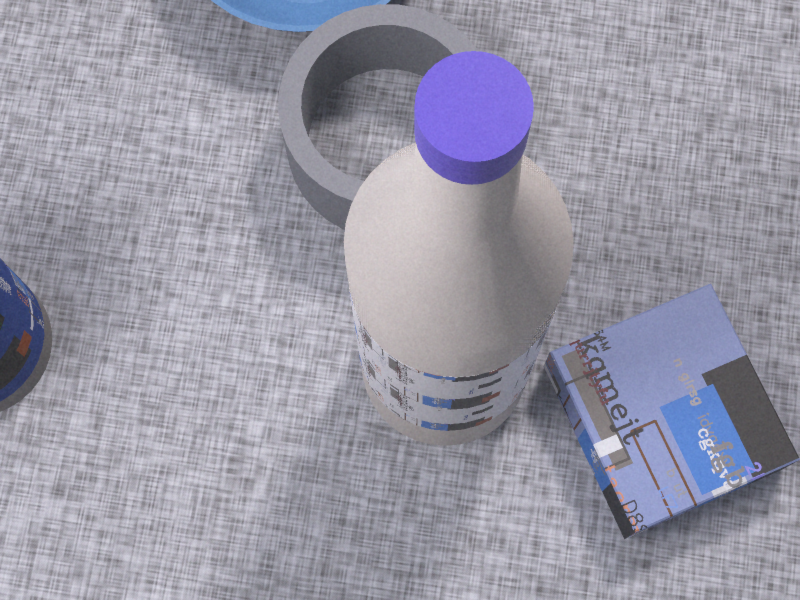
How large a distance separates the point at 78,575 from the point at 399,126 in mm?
255

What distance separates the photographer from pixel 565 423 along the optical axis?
64.0 centimetres

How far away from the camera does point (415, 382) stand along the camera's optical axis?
0.515 m

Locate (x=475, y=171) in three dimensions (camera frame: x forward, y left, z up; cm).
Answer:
(35.9, -1.9, 3.3)

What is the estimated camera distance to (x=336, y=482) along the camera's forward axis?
24.93 inches

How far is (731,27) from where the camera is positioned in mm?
690

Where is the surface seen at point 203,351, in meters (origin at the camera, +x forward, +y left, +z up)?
(0.649, 0.090, -0.024)

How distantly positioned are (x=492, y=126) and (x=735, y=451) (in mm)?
298

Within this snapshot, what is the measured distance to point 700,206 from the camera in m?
0.666

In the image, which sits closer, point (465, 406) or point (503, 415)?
point (465, 406)

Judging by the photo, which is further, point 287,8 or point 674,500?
point 287,8

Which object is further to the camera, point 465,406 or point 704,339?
point 704,339

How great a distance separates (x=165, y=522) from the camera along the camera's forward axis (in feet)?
2.064

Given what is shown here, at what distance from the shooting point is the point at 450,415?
56.4 centimetres

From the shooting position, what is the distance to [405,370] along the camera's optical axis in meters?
0.503

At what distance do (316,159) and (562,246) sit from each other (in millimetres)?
194
